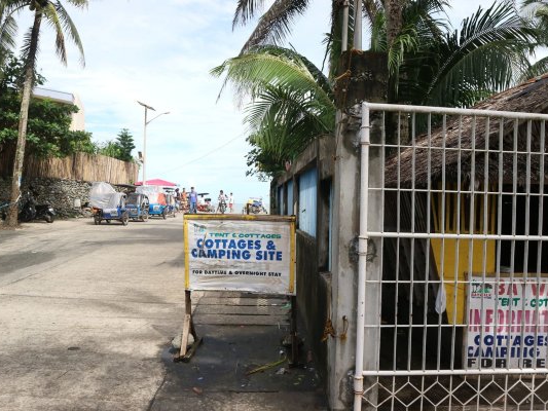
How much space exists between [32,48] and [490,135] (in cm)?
1820

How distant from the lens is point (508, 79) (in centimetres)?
853

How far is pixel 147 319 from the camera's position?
6.67 m

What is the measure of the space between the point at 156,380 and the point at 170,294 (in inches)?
149

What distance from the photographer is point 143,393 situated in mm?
4219

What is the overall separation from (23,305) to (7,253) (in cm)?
560

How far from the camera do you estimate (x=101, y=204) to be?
21.8m

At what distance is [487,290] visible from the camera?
169 inches

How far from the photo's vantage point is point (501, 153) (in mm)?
3531

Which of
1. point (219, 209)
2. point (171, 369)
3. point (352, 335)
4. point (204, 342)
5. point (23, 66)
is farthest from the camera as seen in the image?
point (219, 209)

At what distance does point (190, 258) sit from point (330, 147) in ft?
6.48

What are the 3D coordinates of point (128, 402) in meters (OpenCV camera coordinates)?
(-1.20, 1.62, 4.01)

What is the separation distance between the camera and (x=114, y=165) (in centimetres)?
3107

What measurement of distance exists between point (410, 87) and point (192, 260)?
20.4 feet

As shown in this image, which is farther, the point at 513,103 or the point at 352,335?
the point at 513,103

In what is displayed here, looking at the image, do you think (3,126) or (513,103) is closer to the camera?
(513,103)

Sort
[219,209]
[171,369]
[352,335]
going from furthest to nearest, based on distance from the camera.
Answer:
[219,209], [171,369], [352,335]

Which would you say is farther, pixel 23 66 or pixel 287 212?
pixel 23 66

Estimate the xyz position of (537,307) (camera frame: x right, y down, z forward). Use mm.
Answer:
(1877, 730, 3542)

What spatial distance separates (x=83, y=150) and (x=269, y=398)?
25175 millimetres

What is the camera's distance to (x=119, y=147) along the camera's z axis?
155 feet

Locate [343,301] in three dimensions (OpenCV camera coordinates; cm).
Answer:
(51, 70, 361)

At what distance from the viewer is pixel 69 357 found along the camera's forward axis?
16.5 ft
